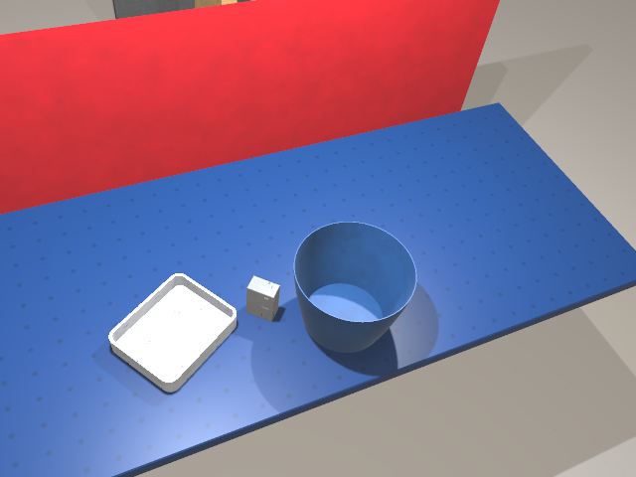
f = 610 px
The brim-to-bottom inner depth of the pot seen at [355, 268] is 14.6 centimetres.
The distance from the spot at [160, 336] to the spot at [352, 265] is 36.0 centimetres.
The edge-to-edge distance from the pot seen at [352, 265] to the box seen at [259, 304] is 2.8 centimetres.
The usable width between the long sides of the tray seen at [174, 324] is 13.3 centimetres.
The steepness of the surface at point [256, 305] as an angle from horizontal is 90 deg.
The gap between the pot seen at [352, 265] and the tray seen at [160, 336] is 10.8 centimetres.
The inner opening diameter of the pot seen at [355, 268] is 19.9 centimetres.
